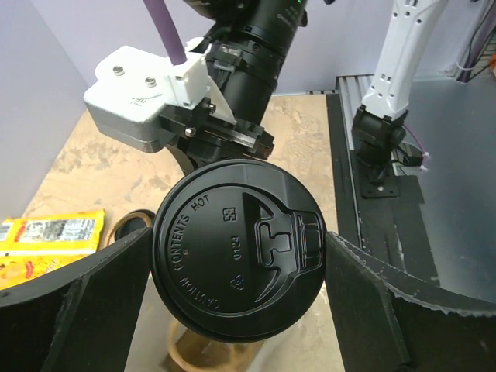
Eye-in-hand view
I need the width of the black lid seen at <240, 229>. (in m) Leave out the unit.
Answer:
0.078
What's the depth of the black lid seen at <240, 229> in this frame? (in m) Leave out the unit.
Answer:
0.142
